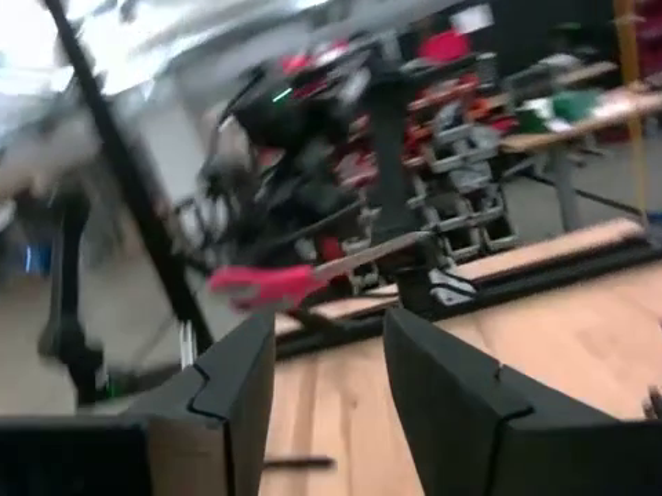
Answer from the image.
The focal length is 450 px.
Relative to the hand, does the scissors at (259, 288) fall on the left or right?
=> Left.
Project the fingertip-to-scissors at (259, 288) vector onto the approach axis: how long is it (cm)? Don't use digits.
=> Twenty-six centimetres.
